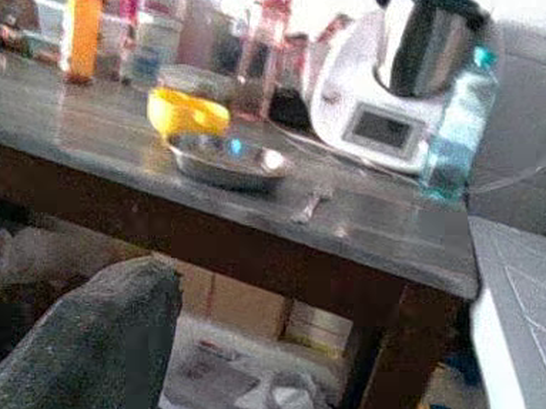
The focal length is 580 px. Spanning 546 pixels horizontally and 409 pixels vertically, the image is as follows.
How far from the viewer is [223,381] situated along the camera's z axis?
1.083 meters

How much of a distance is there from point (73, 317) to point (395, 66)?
986 mm

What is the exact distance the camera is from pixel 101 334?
0.235ft

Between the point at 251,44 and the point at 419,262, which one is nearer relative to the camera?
the point at 419,262

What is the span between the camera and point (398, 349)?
0.634 m

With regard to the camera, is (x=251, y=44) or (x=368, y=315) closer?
(x=368, y=315)

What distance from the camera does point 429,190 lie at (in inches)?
35.46

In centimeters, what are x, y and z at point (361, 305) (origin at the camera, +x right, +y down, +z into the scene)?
(9.8, 11.1, 62.4)

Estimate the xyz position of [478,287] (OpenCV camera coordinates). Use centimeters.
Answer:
(22.3, 8.9, 60.7)

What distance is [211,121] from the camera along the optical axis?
776mm

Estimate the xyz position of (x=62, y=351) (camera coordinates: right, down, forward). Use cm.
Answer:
(-2.4, 1.7, 6.7)

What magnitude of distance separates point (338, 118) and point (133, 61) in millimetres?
422

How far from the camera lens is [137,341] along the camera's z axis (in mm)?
81

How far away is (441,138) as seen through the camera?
880 millimetres

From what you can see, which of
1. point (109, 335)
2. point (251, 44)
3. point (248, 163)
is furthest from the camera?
point (251, 44)

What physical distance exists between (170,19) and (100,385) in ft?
3.710

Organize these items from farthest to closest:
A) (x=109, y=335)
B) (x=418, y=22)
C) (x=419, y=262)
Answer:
(x=418, y=22) → (x=419, y=262) → (x=109, y=335)

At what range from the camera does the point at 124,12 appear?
4.026 feet

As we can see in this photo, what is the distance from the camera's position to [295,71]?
4.046 ft

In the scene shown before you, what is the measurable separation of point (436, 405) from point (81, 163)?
0.630 meters

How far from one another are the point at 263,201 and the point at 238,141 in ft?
0.484

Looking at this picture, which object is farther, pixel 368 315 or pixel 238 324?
pixel 238 324

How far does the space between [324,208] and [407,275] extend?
147mm
